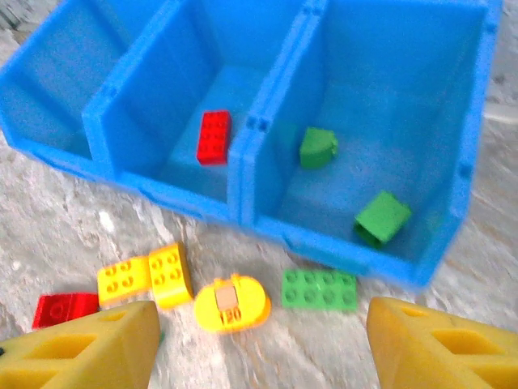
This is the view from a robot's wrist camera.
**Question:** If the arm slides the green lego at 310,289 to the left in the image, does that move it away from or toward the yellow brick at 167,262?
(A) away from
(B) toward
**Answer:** B

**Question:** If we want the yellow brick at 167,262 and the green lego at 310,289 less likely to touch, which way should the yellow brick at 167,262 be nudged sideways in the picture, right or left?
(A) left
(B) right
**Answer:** A

